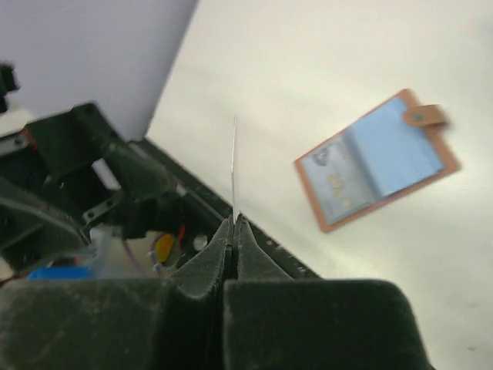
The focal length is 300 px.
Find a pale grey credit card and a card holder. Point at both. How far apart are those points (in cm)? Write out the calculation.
Pale grey credit card: pixel (337, 180), depth ≈ 35.3 cm
Card holder: pixel (393, 152), depth ≈ 31.6 cm
Difference in the image plane ≈ 5.6 cm
Depth difference = 35.3 - 31.6 = 3.7 cm
Straight-line distance = sqrt(difference in the image plane^2 + depth difference^2) = sqrt(5.6^2 + 3.7^2) = 6.7 cm
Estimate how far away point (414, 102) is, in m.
0.316
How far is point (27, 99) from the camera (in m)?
0.579
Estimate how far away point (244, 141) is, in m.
0.479
